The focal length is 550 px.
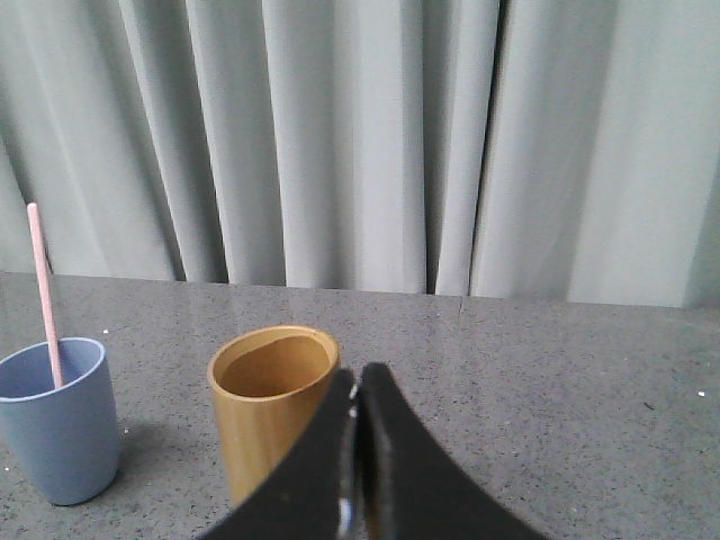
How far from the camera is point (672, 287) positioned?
0.635 metres

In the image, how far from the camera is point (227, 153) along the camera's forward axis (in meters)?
0.703

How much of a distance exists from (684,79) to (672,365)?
284 mm

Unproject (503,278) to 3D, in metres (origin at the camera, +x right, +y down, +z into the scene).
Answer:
(0.178, 0.026, 0.672)

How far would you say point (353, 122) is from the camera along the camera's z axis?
0.661 metres

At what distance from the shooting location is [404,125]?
62.4 centimetres

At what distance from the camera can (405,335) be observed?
23.94 inches

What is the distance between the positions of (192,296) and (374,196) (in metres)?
0.273

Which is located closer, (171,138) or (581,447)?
(581,447)

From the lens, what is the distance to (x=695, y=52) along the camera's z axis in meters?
0.547

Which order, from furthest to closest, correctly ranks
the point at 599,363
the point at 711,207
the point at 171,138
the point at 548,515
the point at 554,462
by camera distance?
the point at 171,138 > the point at 711,207 > the point at 599,363 > the point at 554,462 > the point at 548,515

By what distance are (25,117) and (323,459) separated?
83.6 centimetres

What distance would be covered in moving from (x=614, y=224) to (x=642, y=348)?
15.4 centimetres

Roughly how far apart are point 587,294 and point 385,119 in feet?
1.085

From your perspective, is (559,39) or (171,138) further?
(171,138)

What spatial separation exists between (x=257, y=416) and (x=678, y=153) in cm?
51.8

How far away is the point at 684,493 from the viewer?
0.392 meters

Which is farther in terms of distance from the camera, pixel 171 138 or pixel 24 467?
pixel 171 138

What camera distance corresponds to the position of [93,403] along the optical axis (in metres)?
0.390

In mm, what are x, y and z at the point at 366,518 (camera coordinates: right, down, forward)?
(2, 44, 93)

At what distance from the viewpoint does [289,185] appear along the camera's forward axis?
68.9 cm

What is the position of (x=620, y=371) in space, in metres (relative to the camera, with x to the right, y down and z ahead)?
(0.250, 0.109, 0.528)

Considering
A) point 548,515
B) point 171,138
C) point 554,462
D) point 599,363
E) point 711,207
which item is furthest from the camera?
point 171,138
